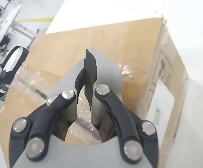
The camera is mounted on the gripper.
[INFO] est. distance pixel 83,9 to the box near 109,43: 47 cm
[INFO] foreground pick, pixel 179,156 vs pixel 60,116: Pixel 60,116
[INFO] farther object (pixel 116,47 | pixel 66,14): Pixel 66,14
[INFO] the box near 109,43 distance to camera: 16 cm
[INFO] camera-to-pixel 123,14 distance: 37 cm
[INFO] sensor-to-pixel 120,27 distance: 15 cm
